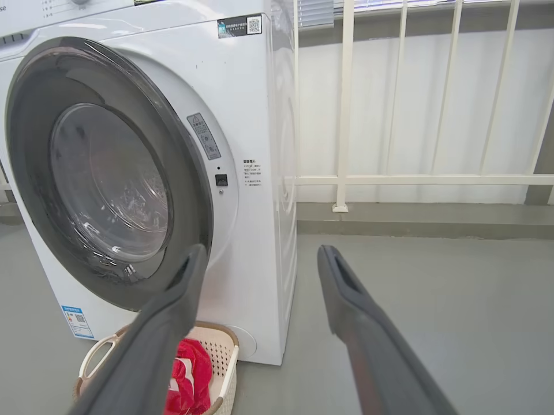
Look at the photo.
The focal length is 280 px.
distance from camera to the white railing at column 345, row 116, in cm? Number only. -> 134.8
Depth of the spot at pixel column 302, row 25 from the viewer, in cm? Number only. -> 124.7
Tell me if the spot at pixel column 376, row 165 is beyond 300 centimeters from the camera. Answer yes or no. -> No
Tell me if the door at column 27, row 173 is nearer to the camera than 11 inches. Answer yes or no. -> No
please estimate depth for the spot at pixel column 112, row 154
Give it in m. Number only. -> 0.574
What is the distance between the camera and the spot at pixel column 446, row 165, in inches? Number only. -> 55.7
